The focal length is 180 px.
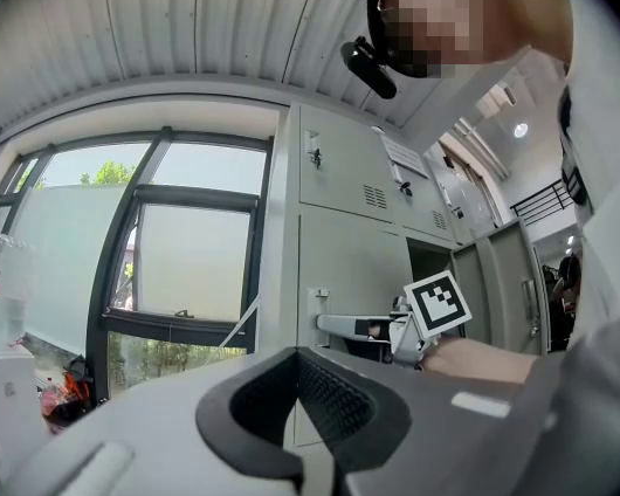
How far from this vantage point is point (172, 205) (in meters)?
0.936

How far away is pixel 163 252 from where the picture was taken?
0.846 meters

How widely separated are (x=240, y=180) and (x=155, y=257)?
741 mm

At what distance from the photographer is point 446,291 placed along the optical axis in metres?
0.176

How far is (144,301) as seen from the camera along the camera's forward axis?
2.400 feet

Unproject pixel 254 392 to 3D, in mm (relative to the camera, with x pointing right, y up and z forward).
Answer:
(-24, -63, 61)

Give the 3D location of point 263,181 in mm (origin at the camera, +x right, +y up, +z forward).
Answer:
(-308, 452, 1148)

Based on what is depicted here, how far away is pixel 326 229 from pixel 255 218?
0.787 m

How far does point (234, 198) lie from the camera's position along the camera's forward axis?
1.004 metres

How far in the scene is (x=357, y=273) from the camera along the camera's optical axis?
34.5 centimetres

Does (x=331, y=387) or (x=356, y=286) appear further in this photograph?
(x=356, y=286)

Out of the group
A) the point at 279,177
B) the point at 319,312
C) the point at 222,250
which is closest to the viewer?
the point at 319,312

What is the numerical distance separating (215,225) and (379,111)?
1761 mm

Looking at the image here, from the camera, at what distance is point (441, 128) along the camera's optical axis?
1266 millimetres

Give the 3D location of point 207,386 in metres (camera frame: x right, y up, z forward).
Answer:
(-0.042, -0.056, 0.053)

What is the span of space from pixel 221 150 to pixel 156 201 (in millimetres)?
624

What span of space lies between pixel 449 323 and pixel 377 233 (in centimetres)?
27.3

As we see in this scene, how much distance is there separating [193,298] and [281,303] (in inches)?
33.34

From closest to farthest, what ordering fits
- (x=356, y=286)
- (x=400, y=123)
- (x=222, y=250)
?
(x=356, y=286), (x=222, y=250), (x=400, y=123)

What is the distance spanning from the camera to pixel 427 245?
48.2cm

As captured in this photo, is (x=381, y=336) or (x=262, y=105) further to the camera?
(x=262, y=105)

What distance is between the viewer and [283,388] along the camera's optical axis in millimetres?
81

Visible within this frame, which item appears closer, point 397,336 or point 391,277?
point 397,336
